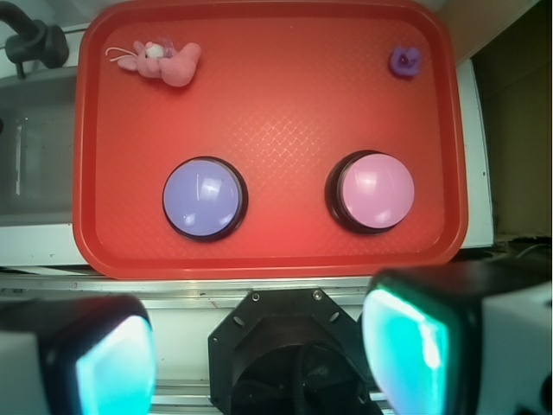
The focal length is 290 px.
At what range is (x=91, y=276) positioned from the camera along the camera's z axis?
293 millimetres

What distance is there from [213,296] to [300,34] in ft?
0.980

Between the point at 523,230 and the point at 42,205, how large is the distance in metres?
0.559

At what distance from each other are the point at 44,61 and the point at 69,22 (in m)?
0.058

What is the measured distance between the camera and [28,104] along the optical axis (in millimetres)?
332

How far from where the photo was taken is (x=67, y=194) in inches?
13.64

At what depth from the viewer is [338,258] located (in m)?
0.290

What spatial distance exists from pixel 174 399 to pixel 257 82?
0.341 meters

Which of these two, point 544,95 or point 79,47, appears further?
point 79,47

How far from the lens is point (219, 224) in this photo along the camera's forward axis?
266 mm

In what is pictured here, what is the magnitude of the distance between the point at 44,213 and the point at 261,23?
1.058ft

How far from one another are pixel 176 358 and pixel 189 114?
0.829 feet

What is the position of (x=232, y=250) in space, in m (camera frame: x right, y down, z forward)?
(-0.031, 0.039, 0.292)

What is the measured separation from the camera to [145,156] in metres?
0.296

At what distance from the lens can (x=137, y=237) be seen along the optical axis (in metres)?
0.291

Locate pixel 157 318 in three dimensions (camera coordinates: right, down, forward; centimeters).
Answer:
(-10.7, 10.9, 28.5)

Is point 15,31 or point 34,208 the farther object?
point 34,208

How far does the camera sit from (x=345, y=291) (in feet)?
0.946

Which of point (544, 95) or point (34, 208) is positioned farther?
point (34, 208)

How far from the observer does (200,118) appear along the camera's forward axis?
30.0 centimetres

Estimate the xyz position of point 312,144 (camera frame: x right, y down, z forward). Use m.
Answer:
(0.053, -0.071, 0.301)
